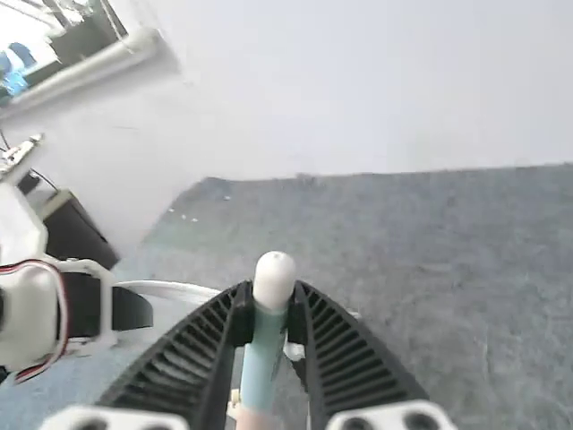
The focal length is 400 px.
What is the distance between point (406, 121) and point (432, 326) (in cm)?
26.8

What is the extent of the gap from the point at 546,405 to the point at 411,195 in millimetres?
276

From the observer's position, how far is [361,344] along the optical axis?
0.098 meters

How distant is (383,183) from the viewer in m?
0.547

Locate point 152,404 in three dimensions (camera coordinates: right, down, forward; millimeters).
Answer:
(-28, 37, 79)

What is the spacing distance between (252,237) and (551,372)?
0.398 metres

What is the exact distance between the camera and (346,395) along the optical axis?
3.22 inches

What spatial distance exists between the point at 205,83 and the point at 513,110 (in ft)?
1.409

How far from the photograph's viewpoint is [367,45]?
18.38 inches

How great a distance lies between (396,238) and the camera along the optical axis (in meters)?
0.460

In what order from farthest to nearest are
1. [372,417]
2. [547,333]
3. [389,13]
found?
1. [389,13]
2. [547,333]
3. [372,417]

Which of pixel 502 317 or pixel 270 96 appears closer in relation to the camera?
pixel 502 317

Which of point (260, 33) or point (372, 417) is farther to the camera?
point (260, 33)

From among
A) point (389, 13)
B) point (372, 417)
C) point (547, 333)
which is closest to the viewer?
point (372, 417)

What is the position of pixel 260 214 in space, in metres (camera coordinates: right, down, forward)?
(-0.054, -0.001, 0.627)

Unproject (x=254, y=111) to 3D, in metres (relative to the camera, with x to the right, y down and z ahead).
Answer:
(-0.062, -0.160, 0.620)

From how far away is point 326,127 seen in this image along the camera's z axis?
0.580 meters

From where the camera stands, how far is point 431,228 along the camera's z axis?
1.473ft

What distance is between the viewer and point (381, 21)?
1.448ft

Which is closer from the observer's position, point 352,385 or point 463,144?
point 352,385

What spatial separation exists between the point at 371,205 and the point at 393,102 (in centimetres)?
13.2

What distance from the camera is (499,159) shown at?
1.618ft

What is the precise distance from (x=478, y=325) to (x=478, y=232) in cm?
11.0
